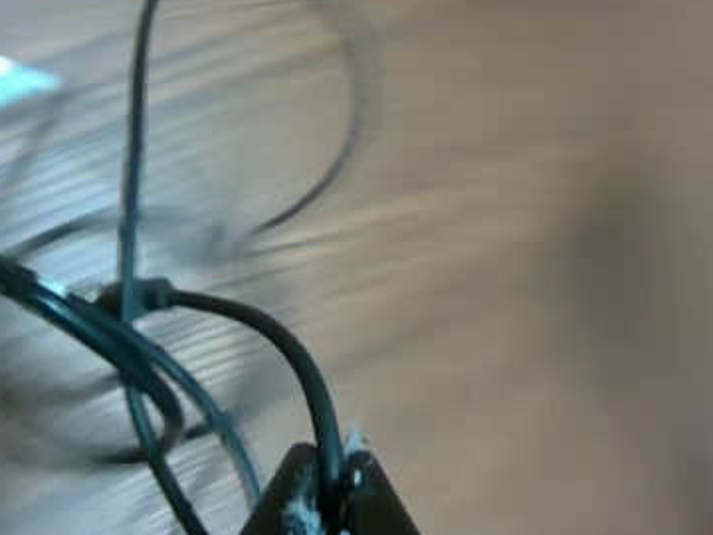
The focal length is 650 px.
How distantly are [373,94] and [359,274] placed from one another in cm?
10.5

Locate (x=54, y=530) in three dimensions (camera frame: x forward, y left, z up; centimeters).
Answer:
(27.1, 12.8, -11.1)

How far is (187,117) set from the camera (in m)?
0.313

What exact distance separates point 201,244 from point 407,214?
125 mm

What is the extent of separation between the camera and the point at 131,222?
295mm

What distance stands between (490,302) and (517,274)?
3.1cm

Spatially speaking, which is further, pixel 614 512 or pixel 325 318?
pixel 614 512

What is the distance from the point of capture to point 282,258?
0.334 m

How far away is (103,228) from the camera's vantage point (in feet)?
0.948

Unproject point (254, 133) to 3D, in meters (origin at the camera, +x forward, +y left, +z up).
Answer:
(0.330, 0.053, 0.069)

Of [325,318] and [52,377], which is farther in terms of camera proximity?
[325,318]

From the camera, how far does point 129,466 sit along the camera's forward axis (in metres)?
0.288

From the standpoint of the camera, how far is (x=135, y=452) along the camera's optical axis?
0.952 ft

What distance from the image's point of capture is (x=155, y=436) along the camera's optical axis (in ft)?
0.970

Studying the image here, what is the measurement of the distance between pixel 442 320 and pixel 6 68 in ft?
0.855

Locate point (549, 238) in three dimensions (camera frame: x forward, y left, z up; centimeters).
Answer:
(43.7, -13.0, 2.0)

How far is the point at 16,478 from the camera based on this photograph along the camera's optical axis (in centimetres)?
26.5

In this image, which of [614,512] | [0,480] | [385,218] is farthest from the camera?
[614,512]

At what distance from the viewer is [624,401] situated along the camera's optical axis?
0.466 m

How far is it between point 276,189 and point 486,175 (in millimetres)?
147

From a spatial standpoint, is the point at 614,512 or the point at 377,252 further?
the point at 614,512

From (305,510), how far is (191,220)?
253mm

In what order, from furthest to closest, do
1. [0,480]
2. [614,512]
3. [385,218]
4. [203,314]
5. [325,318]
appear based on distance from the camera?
[614,512] > [385,218] > [325,318] > [203,314] > [0,480]
